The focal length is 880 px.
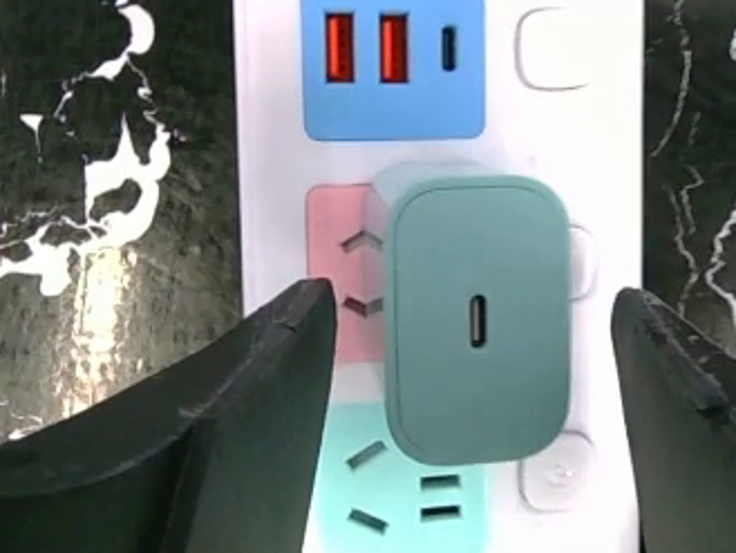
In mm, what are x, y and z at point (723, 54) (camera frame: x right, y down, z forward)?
(84, -52, 194)

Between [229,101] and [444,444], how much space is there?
0.095 meters

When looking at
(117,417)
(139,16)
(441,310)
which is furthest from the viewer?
(139,16)

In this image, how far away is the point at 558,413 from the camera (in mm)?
130

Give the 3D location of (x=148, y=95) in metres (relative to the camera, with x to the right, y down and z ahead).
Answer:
(-0.045, -0.038, 0.188)

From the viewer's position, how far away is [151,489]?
76 millimetres

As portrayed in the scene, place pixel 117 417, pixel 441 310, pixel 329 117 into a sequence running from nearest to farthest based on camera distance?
pixel 117 417
pixel 441 310
pixel 329 117

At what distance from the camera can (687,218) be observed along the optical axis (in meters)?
0.200

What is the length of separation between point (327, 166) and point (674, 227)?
3.50 inches

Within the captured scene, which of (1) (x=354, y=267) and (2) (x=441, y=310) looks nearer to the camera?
(2) (x=441, y=310)

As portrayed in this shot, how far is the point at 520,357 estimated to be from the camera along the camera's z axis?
0.128 m

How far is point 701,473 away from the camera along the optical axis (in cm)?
9.3

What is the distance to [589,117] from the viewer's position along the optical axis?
164 millimetres

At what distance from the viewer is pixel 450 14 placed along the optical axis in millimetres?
159

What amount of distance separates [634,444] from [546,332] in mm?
25

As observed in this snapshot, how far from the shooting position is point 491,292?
0.415ft

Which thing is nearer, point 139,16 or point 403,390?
point 403,390

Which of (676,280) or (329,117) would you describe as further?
(676,280)

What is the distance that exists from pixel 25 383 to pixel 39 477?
130 mm

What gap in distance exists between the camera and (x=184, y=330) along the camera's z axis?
7.72 inches

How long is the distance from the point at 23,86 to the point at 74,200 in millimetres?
25

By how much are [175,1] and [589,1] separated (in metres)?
0.086

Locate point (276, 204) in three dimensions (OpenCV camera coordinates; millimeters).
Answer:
(-16, -13, 163)
